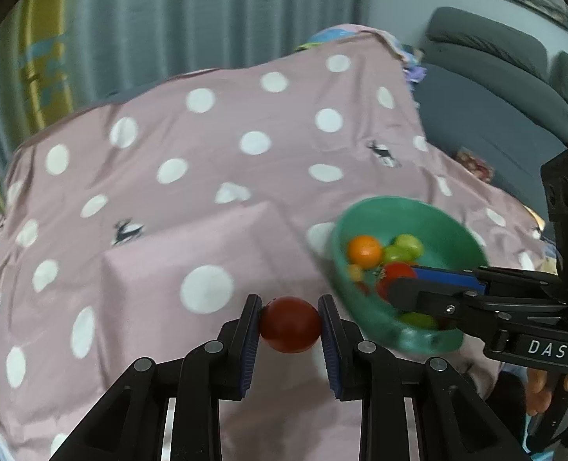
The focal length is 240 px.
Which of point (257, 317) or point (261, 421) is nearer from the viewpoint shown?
point (257, 317)

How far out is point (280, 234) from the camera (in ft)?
1.052

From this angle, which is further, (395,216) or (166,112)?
(166,112)

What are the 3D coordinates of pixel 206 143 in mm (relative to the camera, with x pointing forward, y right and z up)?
(509, -179, 201)

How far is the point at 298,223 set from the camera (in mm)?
363

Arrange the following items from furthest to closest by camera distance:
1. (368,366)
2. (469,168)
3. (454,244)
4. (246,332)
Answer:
(469,168) → (454,244) → (246,332) → (368,366)

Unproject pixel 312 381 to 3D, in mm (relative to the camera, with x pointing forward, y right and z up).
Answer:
(201, 27, -147)

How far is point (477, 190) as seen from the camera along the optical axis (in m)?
0.509

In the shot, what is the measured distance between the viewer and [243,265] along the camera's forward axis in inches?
12.15

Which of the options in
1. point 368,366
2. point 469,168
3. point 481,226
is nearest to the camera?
point 368,366

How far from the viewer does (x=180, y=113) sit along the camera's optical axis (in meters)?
0.485

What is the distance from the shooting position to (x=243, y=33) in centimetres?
77.7

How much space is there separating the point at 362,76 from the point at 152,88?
1.766ft

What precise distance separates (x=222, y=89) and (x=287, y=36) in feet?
2.192

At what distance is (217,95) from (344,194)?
394mm

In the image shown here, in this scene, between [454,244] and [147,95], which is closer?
[454,244]

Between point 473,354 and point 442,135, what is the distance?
0.629m

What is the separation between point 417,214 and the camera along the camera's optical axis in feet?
1.007

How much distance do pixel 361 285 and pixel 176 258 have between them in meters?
0.247

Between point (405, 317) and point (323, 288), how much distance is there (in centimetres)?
9.9

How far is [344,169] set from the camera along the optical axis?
1.625ft

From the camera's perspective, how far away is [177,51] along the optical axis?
68.0 cm

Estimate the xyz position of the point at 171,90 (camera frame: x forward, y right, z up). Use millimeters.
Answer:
(465, -271, 339)
